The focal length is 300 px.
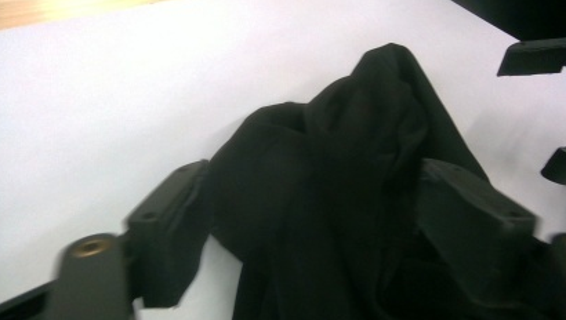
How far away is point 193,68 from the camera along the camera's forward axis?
262 millimetres

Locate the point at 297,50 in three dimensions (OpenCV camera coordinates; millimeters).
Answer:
(15, -112, 304)

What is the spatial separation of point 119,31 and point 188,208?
0.873ft

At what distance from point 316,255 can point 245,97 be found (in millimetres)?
143

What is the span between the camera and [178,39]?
281 mm

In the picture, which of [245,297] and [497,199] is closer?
[497,199]

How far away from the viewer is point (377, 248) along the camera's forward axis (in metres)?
0.187

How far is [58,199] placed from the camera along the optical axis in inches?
6.96

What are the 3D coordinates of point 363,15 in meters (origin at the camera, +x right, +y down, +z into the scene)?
(0.101, -0.180, 0.371)

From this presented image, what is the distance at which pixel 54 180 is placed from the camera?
18.3 centimetres

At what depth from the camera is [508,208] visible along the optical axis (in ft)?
0.226

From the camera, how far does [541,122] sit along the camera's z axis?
1.011ft

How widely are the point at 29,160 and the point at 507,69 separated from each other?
0.335 meters

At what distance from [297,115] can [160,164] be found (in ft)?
0.352

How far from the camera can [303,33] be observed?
1.063 feet

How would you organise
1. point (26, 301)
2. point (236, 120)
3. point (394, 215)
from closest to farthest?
point (26, 301) < point (394, 215) < point (236, 120)

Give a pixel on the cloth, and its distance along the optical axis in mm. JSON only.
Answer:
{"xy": [338, 202], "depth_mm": 200}

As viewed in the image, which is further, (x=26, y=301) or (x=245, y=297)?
(x=245, y=297)
